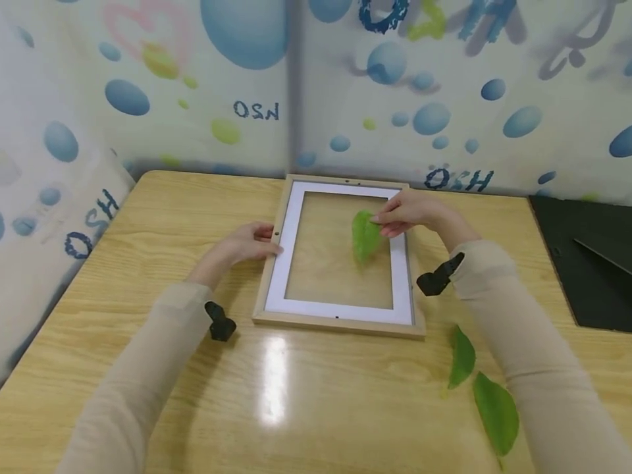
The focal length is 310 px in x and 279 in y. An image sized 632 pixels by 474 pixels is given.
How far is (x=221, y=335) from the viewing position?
1.294ft

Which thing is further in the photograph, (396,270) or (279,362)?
(396,270)

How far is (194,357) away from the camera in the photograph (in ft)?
1.371

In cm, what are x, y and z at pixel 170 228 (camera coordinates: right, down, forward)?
(-25.5, -1.6, 54.5)

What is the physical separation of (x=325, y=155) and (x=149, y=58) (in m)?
0.331

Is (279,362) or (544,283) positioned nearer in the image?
(279,362)

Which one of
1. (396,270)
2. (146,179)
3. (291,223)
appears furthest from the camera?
(146,179)

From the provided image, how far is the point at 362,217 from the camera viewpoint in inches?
19.53

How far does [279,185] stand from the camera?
2.095 feet

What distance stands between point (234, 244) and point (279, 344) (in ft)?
0.538

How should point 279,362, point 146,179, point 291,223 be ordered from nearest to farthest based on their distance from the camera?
point 279,362 → point 291,223 → point 146,179

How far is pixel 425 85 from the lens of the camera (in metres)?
0.483

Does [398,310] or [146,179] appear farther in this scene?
[146,179]

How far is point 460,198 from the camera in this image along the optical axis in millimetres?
641

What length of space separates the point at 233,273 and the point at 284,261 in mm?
85

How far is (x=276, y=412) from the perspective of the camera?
37.7 cm

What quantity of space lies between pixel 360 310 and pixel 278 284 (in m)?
0.129

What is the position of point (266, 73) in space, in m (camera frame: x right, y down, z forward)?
(-0.074, -0.273, 0.468)

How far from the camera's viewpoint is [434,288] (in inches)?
15.52

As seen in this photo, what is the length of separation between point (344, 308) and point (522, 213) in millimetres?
423

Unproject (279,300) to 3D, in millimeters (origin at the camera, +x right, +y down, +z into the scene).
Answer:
(-53, 104, 457)

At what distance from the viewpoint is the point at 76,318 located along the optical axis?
0.437 metres

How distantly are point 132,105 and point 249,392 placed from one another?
1.789 feet
